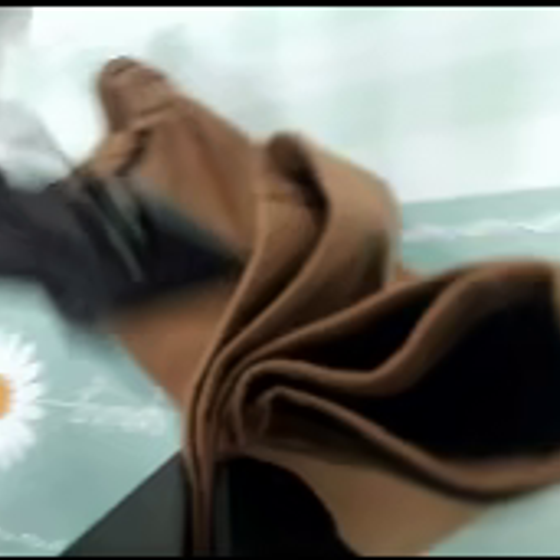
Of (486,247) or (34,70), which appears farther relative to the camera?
(34,70)

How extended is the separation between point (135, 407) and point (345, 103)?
0.848 ft

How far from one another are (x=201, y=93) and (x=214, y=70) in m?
0.018

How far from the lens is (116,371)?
55.9 centimetres

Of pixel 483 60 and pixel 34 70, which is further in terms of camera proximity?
pixel 34 70

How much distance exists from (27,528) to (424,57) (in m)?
0.457

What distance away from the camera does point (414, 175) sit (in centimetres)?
45.6

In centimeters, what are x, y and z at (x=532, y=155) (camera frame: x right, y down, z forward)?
(13.4, -6.6, 42.5)

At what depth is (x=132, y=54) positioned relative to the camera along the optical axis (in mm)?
594

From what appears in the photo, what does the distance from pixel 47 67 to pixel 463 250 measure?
1.333ft

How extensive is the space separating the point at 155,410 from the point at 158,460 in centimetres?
3.5

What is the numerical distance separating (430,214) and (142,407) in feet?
0.808

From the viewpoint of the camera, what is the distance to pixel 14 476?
0.601 metres

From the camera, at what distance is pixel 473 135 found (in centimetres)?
44.3

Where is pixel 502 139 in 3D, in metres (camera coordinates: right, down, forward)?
(0.121, -0.077, 0.434)

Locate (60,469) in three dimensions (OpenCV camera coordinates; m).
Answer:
(-0.174, 0.151, 0.575)

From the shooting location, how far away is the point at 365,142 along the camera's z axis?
1.564 ft

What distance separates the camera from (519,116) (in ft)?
1.417

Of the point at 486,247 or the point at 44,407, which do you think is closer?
the point at 486,247

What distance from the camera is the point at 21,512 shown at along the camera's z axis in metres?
0.590

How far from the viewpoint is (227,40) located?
54.9 cm
